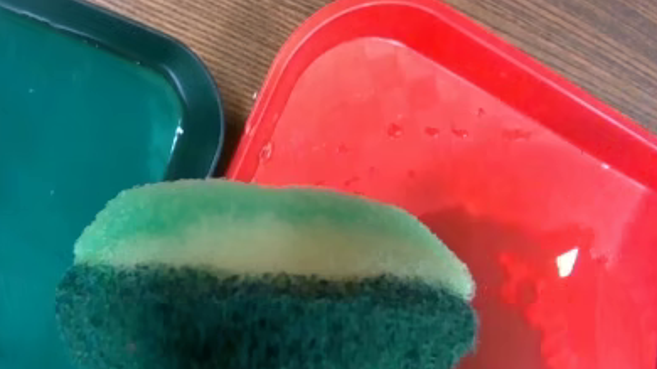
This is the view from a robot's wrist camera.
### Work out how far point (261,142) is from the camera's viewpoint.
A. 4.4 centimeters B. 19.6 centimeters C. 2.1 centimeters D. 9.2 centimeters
B

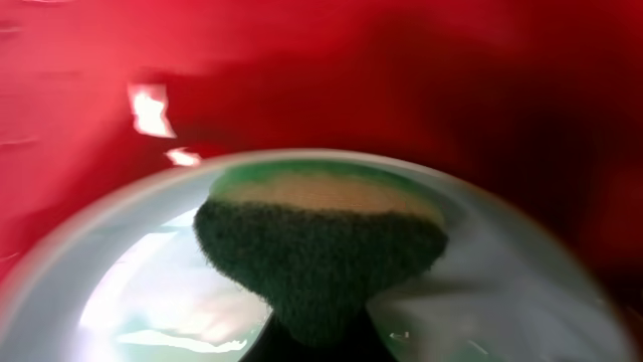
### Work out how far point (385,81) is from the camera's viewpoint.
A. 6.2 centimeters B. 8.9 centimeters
B

